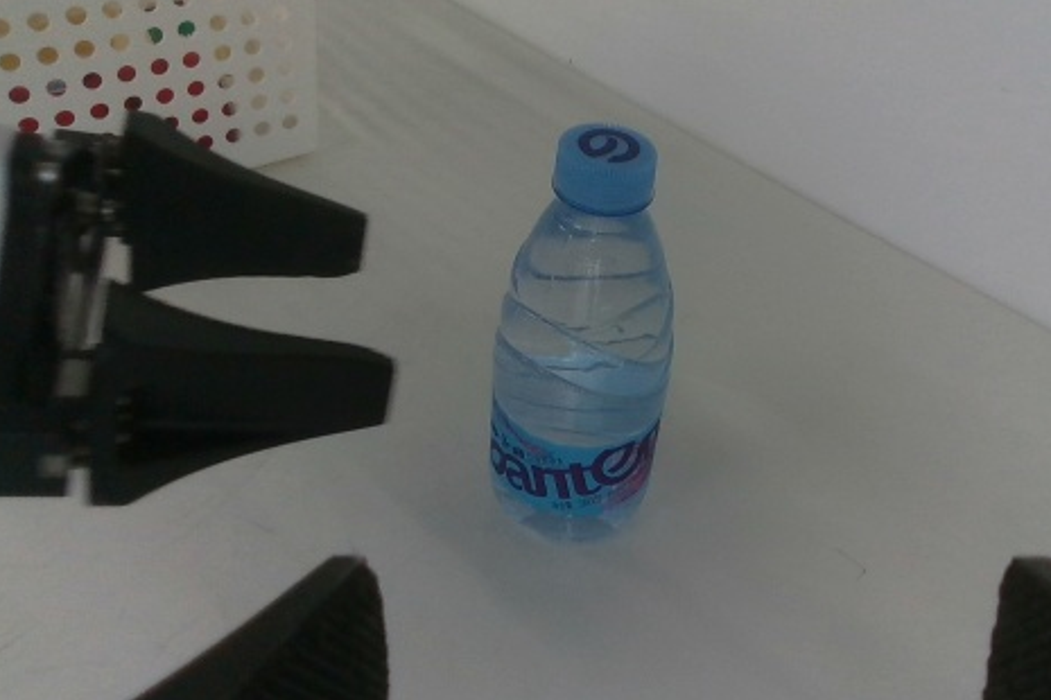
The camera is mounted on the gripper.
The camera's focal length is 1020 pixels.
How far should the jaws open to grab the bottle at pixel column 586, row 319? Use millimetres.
59 millimetres.

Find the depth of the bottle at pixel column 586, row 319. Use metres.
0.332 metres.

